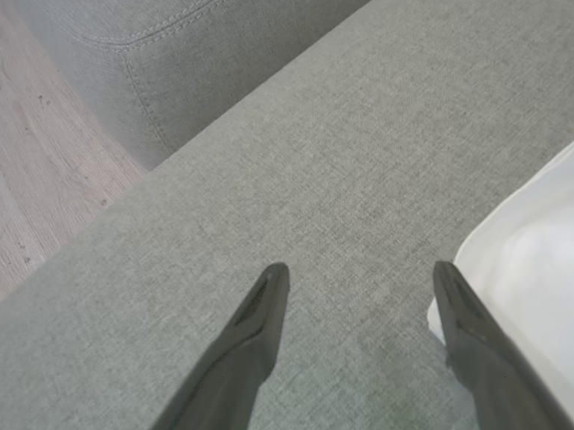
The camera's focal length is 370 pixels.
- depth of the surface at column 553, row 166: 12.6 centimetres
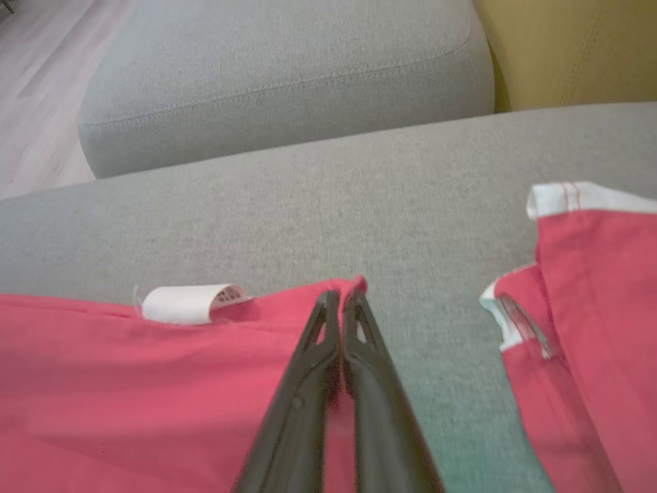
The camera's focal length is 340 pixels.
- depth of the white label located at column 187, row 302: 16.1 centimetres
